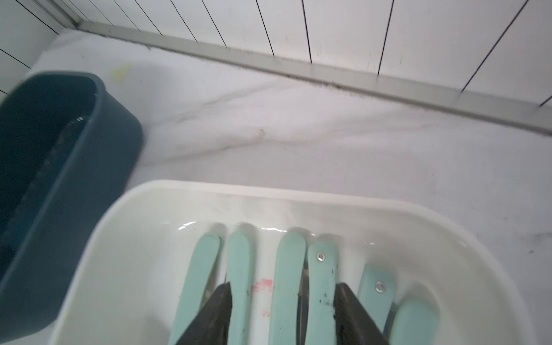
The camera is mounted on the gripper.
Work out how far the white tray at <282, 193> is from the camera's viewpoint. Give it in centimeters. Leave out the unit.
13.7
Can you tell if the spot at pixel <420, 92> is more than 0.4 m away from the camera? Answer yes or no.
no
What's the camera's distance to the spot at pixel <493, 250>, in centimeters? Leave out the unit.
14.7
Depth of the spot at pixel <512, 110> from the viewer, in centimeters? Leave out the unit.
18.8
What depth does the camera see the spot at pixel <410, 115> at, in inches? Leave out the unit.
7.8
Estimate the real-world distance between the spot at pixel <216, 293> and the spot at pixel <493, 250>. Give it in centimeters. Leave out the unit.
18.0
